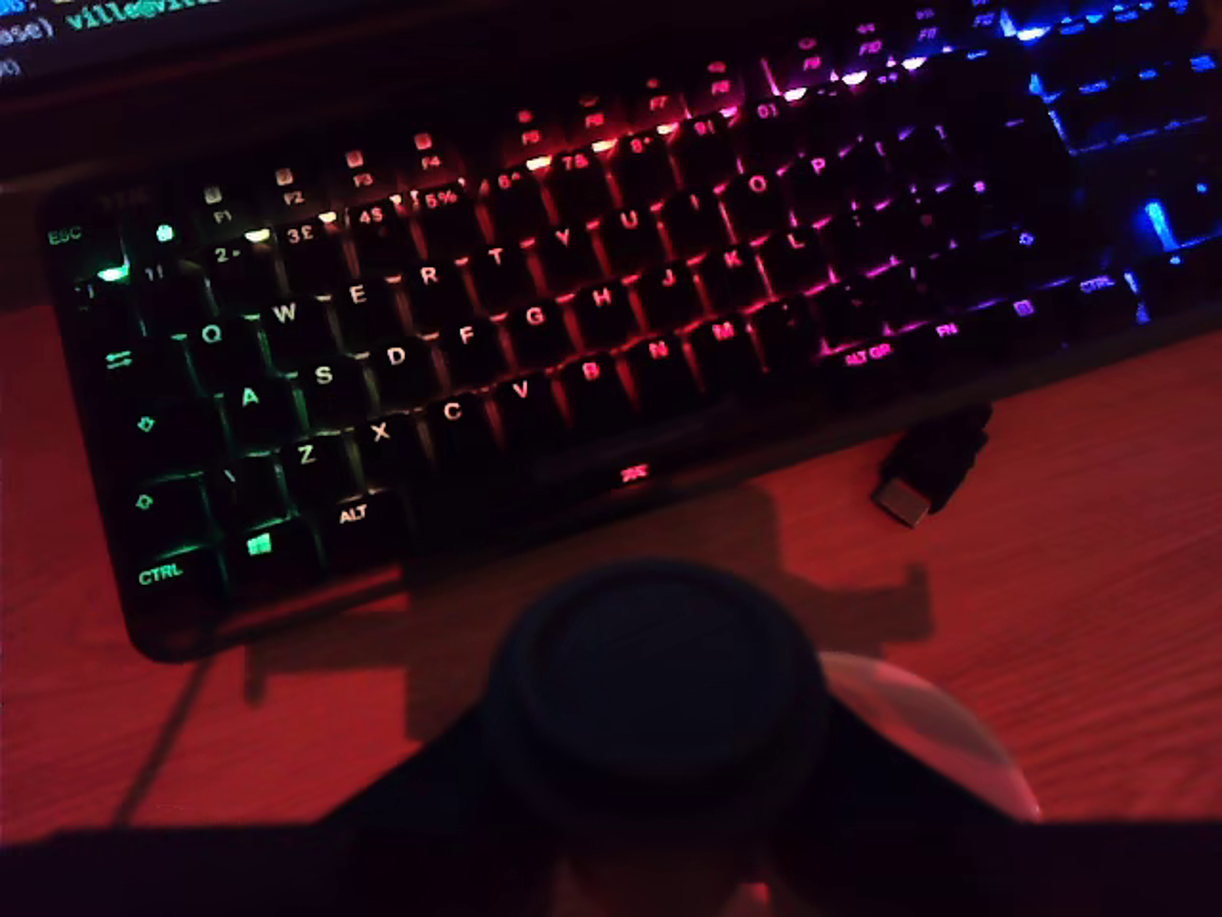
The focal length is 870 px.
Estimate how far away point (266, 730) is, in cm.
22.7
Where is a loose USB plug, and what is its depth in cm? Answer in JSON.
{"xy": [934, 469], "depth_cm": 25.2}
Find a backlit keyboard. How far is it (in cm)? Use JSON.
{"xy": [575, 308], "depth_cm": 23.3}
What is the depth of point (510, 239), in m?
0.24
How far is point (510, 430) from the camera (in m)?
0.23
